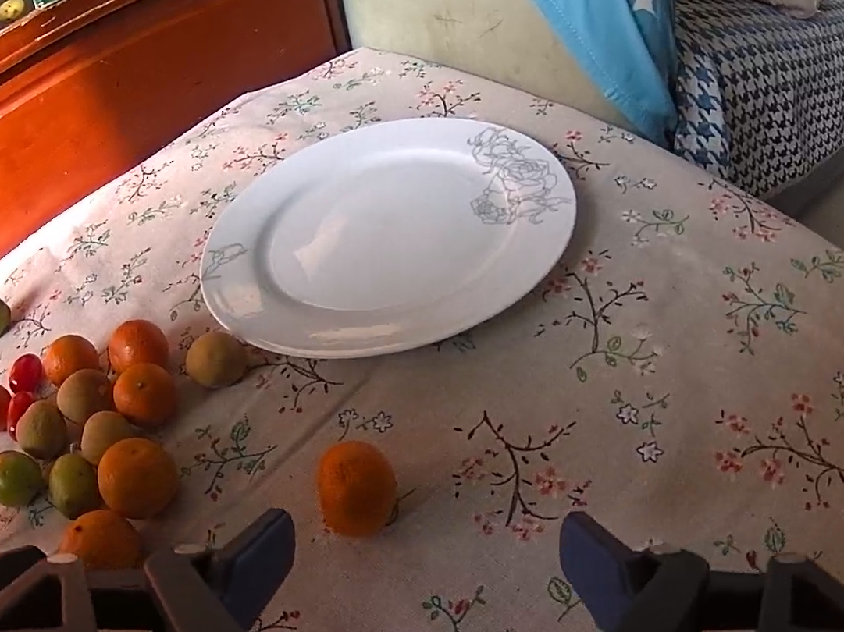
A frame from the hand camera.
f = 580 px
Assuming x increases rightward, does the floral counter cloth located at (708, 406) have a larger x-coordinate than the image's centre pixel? yes
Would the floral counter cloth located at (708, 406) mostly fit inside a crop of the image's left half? no
